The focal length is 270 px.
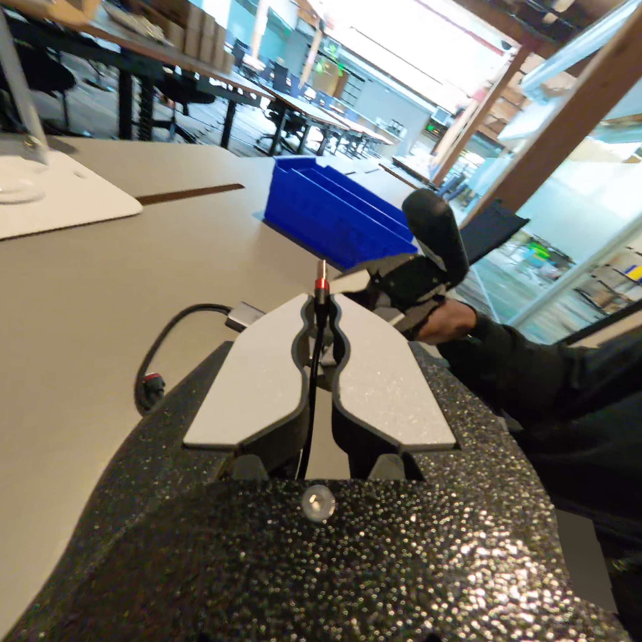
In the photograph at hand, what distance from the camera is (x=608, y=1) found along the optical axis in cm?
332.4

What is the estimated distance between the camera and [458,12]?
433.1 centimetres

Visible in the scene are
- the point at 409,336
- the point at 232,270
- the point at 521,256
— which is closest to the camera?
the point at 409,336

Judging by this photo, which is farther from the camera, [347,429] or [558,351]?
[558,351]

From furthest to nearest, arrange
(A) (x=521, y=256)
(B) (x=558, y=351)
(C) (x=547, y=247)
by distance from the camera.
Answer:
(A) (x=521, y=256) → (C) (x=547, y=247) → (B) (x=558, y=351)

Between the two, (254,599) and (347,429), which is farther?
(347,429)

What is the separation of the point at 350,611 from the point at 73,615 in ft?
0.128

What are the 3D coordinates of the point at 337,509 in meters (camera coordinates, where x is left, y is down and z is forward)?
(-0.003, 0.035, 0.050)

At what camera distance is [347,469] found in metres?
0.226

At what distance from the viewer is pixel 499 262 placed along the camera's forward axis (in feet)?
14.385

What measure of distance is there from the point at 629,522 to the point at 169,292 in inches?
18.25

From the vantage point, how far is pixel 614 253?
2.317 meters

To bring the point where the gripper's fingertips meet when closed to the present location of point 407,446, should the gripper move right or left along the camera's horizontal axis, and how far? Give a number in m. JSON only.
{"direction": "right", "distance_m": 0.021}

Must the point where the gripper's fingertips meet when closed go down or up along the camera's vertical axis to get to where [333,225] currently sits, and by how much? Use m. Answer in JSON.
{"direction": "up", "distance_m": 0.154}

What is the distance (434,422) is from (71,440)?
206 mm

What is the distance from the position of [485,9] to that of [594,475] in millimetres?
6662

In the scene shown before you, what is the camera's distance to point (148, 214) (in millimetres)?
353

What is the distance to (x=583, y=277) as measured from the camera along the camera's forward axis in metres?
2.489

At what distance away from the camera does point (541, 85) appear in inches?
173.09

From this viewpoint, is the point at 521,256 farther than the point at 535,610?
Yes

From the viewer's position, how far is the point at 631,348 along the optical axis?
321 mm

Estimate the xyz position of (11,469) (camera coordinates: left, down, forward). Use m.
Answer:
(0.164, 0.079, 0.143)

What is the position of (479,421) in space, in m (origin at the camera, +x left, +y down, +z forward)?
(-0.041, 0.026, 0.070)

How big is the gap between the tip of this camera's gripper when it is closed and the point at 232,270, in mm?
242

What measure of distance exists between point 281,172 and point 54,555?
0.477 m

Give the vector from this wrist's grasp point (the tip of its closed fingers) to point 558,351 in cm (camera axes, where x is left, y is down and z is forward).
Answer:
(-33.7, 5.3, 23.9)

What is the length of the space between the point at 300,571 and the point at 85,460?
183 mm
